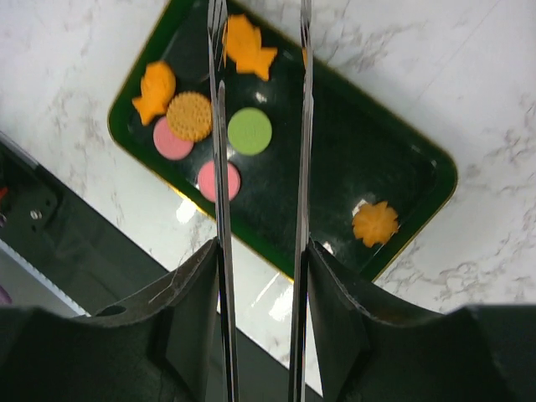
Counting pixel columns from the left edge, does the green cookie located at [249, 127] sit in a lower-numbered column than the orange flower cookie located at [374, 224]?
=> yes
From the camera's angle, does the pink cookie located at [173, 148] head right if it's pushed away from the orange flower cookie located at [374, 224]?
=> no
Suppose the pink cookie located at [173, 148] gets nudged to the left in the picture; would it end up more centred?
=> no
